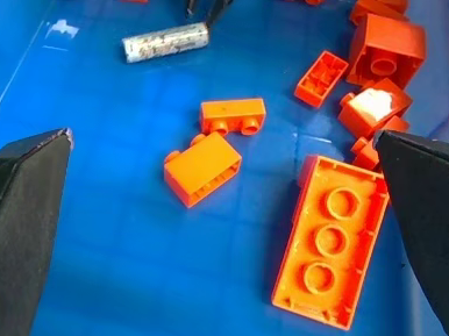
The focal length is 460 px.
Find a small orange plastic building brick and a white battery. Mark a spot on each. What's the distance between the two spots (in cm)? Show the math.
Small orange plastic building brick: at (199, 170), depth ≈ 19.7 cm
White battery: at (183, 38), depth ≈ 24.1 cm
Difference in the image plane ≈ 6.5 cm
Depth difference = 24.1 - 19.7 = 4.4 cm
Total distance = √(difference in the image plane² + depth difference²) = √(6.5² + 4.4²) = 7.8 cm
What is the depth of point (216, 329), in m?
0.173
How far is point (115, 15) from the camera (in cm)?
26.3
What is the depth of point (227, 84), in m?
0.238
